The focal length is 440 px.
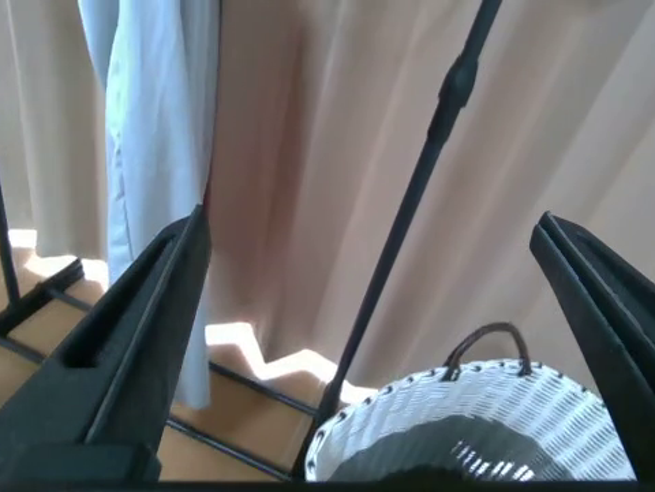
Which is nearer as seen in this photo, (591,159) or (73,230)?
(591,159)

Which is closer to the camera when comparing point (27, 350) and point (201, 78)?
point (201, 78)

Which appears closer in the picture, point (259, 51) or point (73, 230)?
point (259, 51)

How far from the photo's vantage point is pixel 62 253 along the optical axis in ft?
3.581

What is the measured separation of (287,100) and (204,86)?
24.4 centimetres

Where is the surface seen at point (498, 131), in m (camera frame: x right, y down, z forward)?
(0.275, -0.183, 0.704)

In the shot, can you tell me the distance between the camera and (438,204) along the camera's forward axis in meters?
0.805

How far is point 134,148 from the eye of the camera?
0.484 meters

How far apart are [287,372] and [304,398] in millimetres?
77

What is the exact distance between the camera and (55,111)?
0.847m

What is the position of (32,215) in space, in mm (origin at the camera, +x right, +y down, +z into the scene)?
(-711, -74, 1084)

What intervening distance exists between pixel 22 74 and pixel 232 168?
420 millimetres

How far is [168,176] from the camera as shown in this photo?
53.1cm

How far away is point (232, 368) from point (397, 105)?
0.681 metres

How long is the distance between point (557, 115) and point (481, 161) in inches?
5.23

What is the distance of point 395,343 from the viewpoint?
3.412 ft

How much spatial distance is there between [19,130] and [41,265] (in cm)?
34.2

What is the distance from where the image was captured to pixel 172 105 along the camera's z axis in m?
0.487

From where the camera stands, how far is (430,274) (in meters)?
0.896

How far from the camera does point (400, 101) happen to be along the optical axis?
0.725 m

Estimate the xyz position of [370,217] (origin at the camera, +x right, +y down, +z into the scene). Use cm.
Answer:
(8.3, -5.4, 85.8)
